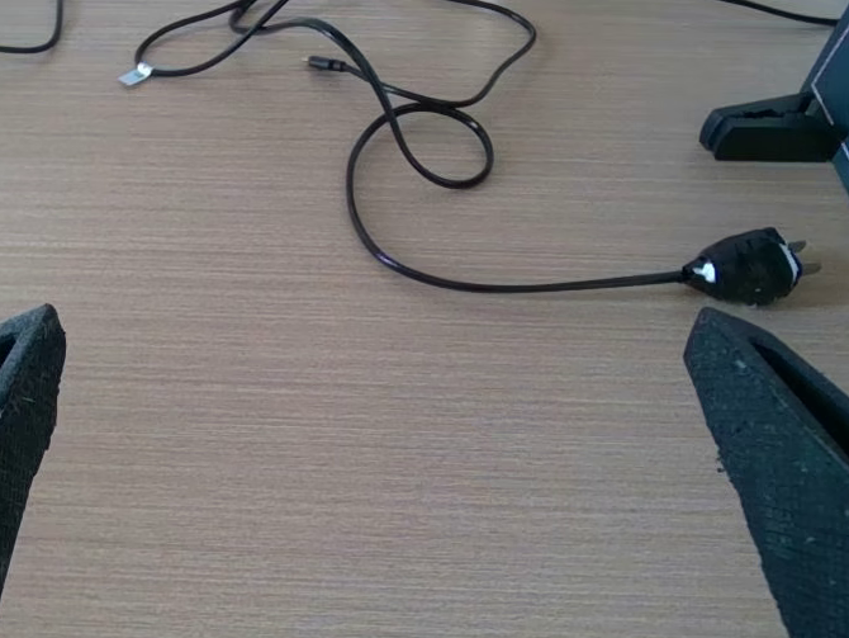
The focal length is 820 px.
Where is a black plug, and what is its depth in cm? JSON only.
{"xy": [745, 270], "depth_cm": 33.5}
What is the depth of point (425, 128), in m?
0.408
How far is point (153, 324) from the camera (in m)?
0.337
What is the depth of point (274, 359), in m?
0.327
